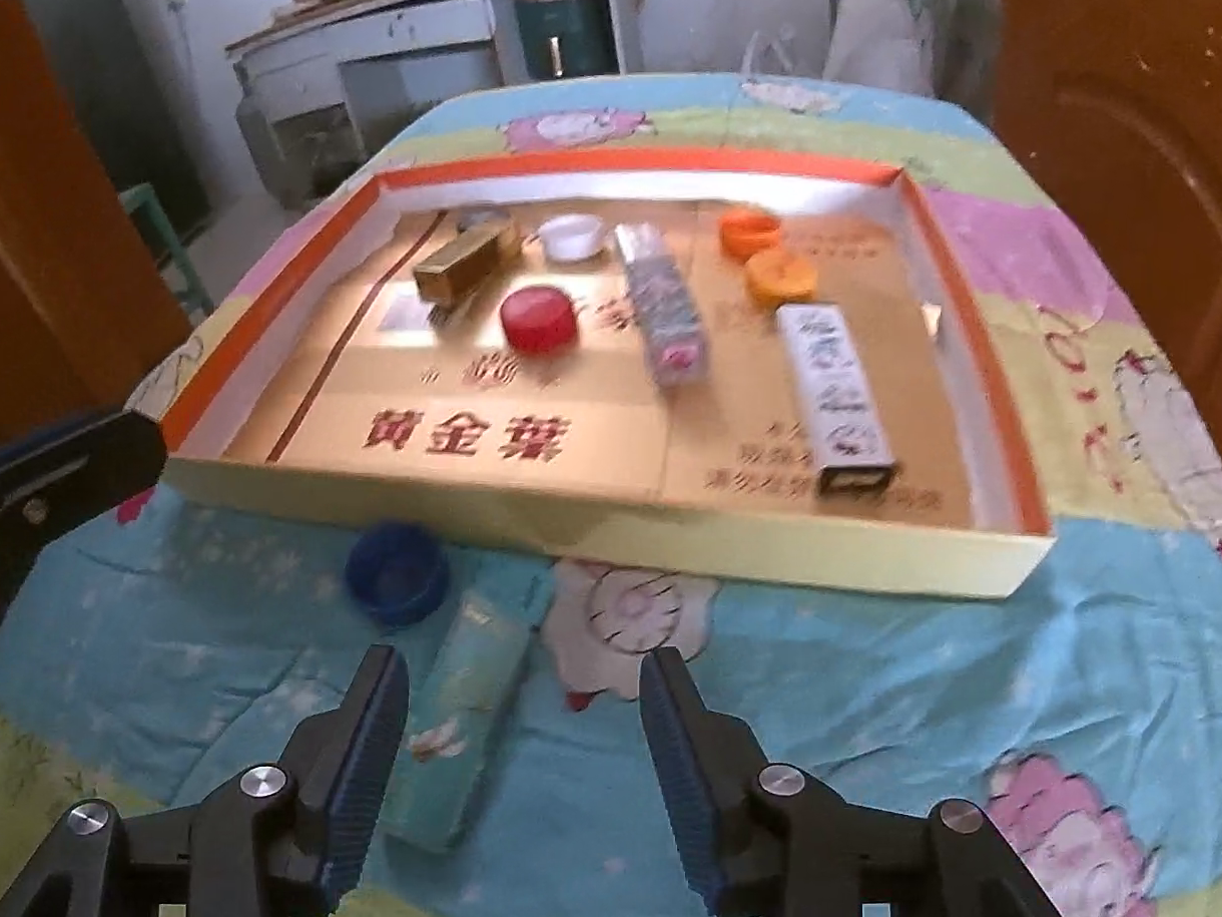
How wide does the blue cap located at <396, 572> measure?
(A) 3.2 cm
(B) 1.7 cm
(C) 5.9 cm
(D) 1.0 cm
A

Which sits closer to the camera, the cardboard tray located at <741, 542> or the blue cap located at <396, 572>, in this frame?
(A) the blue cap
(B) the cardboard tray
B

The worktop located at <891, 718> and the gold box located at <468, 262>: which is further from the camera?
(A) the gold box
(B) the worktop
A

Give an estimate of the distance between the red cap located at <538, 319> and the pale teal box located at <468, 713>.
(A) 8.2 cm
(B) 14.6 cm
B

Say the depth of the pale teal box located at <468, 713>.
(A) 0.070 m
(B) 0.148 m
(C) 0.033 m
B

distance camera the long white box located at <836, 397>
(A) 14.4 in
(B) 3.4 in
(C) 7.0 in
C

